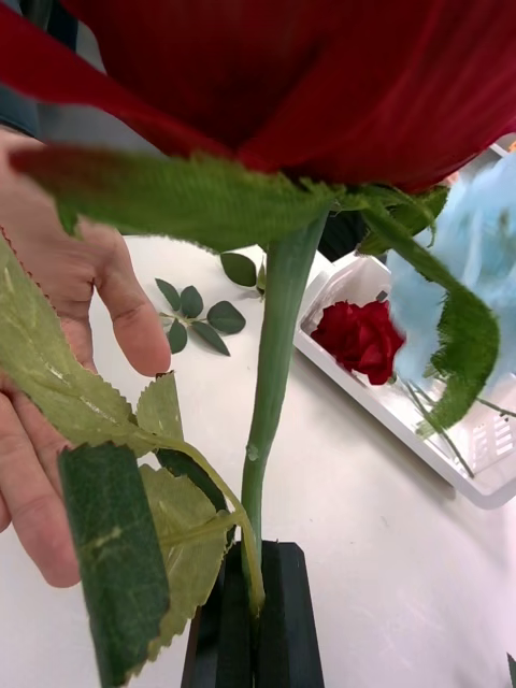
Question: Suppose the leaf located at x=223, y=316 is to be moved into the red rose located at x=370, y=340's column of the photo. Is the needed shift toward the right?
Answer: Yes

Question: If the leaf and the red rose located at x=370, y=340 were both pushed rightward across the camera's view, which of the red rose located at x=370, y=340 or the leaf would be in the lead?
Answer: The red rose

